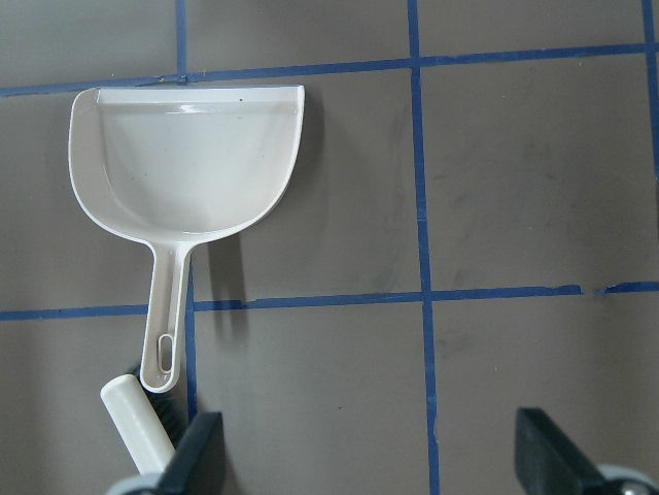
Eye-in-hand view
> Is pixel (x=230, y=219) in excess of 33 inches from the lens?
No
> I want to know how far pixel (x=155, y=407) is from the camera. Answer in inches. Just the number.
19
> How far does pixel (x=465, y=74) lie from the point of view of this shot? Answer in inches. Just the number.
19
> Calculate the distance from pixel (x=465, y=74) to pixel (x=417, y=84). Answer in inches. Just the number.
2
